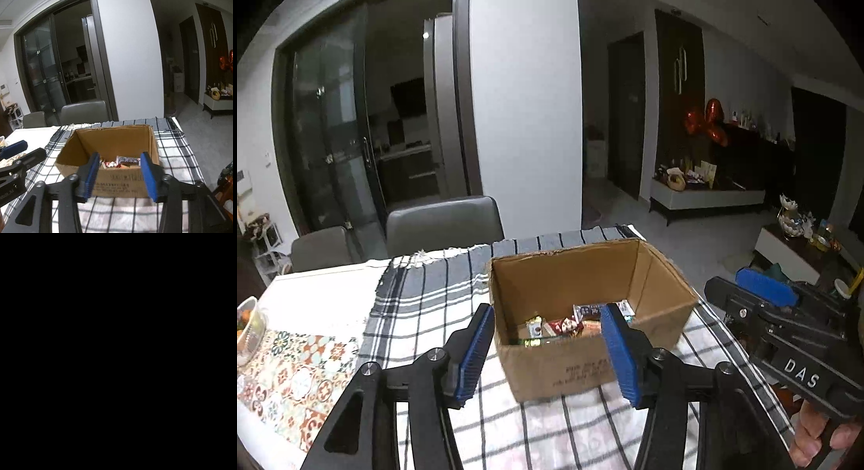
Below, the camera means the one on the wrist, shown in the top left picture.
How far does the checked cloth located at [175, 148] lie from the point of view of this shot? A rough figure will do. 40 centimetres
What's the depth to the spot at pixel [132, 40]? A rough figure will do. 106 centimetres
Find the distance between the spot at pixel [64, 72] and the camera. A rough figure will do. 342 centimetres
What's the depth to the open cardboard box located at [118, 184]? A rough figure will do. 22 centimetres
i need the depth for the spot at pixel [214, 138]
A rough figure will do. 125 centimetres
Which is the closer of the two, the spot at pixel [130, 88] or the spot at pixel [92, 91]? the spot at pixel [130, 88]
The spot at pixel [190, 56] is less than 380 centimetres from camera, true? yes
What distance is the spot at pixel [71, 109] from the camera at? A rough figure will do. 77 centimetres
